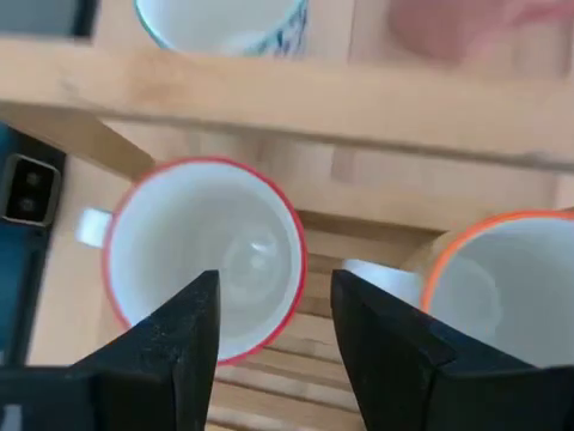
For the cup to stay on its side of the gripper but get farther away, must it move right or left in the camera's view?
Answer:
right
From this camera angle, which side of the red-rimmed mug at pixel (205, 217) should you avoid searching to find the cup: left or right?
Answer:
left
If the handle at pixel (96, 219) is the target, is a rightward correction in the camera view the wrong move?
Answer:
yes
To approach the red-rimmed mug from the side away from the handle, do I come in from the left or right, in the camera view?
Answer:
right
